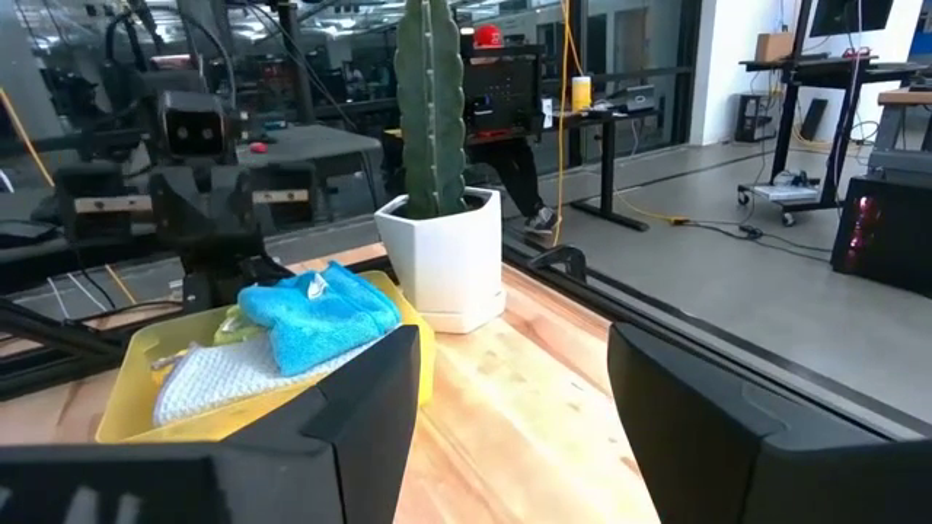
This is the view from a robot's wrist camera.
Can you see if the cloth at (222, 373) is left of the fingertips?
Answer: Yes
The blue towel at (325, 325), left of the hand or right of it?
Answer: Left
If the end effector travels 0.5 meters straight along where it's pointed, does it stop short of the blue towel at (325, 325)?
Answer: No
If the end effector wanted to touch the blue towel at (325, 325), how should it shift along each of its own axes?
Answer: Left by 0.137 meters, down by 0.135 meters and forward by 0.261 meters
